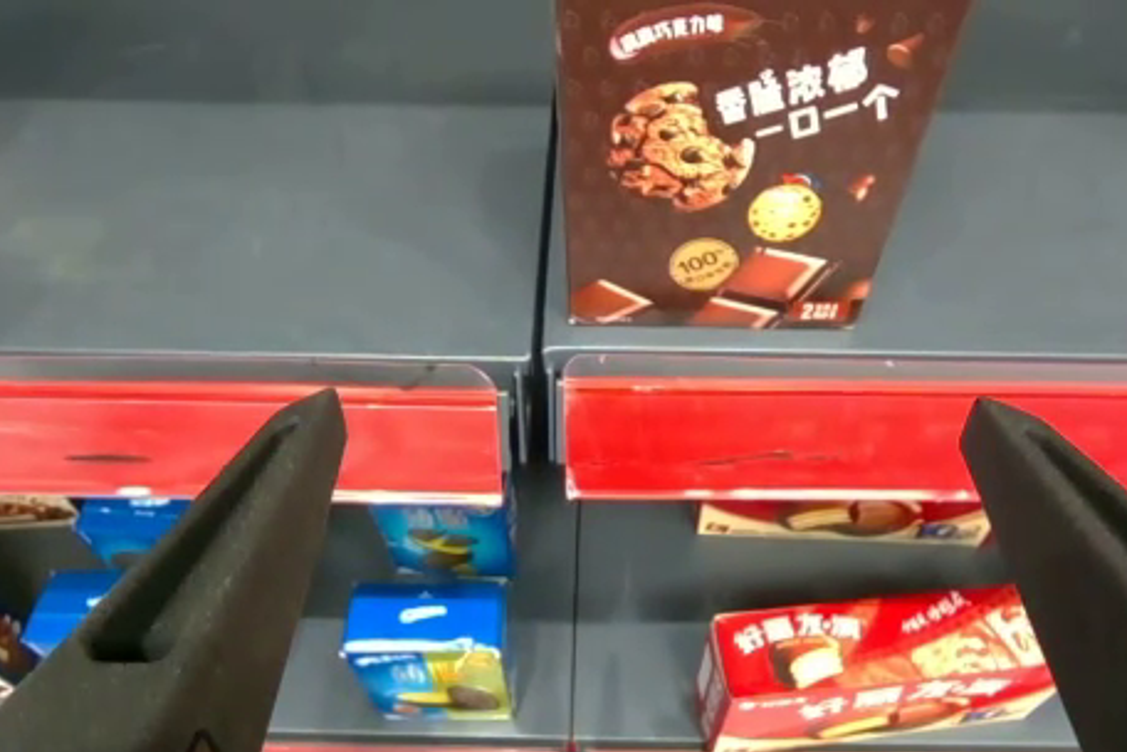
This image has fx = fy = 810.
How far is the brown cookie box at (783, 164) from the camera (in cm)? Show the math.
Real size ≈ 9.0 cm
Endpoints: (562, 164), (913, 164)
Size in the image = 913 − 562 = 351 px
Distance = focal length × real size / size in the image = 810 × 9.0 / 351 = 20.8 cm
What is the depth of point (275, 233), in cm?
29.3
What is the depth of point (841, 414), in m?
0.246
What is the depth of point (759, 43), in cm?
18.1
